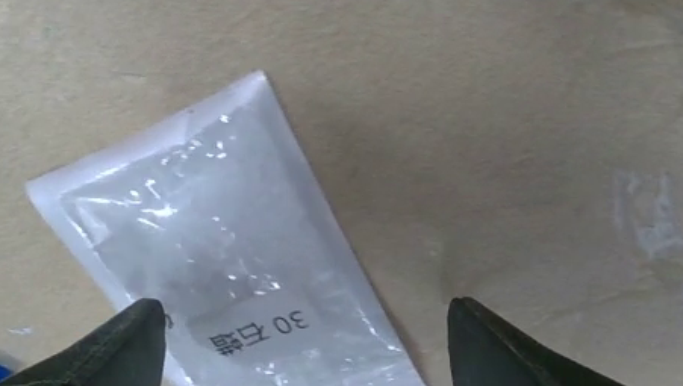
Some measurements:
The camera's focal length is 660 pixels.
Query: How far is the point at (x=320, y=26) from where the picture was taken?
Result: It's 0.13 m away.
Query: how far away is the point at (x=536, y=108) from the point at (x=424, y=220)
Result: That's roughly 0.03 m.
Query: closer to camera: the point at (x=168, y=323) or the point at (x=536, y=108)?
Result: The point at (x=536, y=108) is closer.
Query: Please report the distance between the lens and the point at (x=424, y=220).
Result: It's about 0.14 m away.
